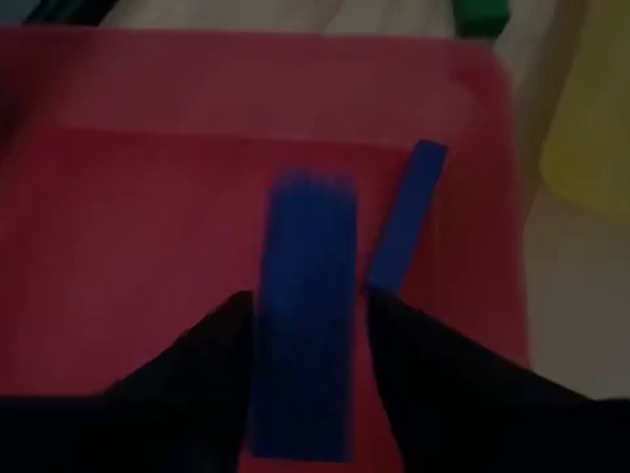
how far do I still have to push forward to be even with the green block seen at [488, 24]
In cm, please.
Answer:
About 17.0 centimeters
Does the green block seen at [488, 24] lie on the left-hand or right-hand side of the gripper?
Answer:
Right
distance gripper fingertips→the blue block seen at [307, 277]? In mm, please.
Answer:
About 16 millimeters
